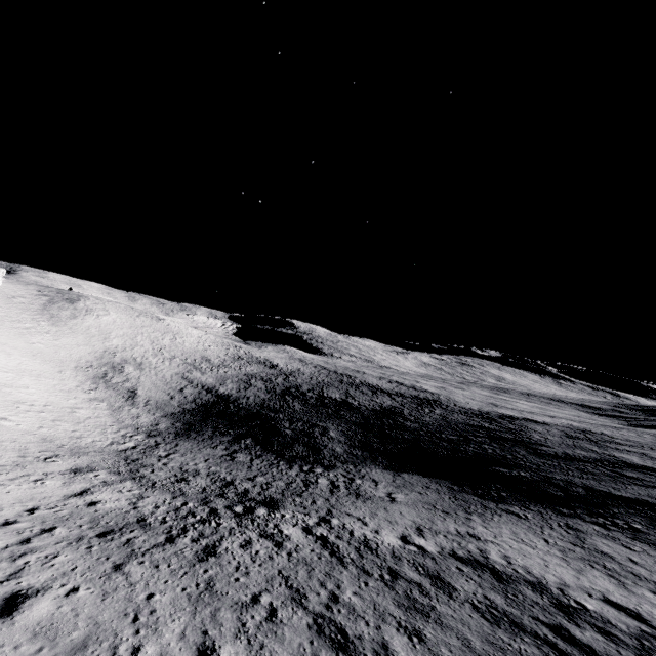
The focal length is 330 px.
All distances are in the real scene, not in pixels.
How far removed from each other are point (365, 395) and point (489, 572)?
198 ft

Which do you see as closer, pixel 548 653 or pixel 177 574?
pixel 548 653

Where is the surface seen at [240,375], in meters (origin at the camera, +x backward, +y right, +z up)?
(-75.44, -20.16, -10.96)

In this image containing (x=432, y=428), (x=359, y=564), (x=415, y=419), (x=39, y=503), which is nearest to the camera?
(x=359, y=564)

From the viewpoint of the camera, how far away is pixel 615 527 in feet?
66.4

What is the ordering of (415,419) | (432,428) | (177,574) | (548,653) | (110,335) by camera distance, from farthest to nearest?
(110,335)
(415,419)
(432,428)
(177,574)
(548,653)

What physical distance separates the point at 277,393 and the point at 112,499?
160 ft

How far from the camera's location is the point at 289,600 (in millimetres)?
10703

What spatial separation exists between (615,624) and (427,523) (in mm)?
9694

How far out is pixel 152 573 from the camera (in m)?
11.3

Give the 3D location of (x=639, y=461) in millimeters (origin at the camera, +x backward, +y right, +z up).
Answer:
(-36281, 34410, -14796)

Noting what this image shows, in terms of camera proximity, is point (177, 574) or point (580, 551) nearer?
point (177, 574)

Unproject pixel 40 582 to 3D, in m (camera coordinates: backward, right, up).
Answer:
(-9.88, -8.66, -7.67)

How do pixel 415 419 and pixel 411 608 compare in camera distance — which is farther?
pixel 415 419

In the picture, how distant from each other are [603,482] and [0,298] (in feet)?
306

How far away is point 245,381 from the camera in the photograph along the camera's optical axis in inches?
2825

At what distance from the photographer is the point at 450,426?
5091 cm

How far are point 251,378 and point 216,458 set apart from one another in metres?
41.7

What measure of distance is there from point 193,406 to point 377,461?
34.0 m

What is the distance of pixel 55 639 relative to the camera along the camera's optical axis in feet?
25.4

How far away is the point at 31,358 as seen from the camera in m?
50.0

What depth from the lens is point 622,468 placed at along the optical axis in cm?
3316

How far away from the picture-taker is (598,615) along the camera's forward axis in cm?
1143
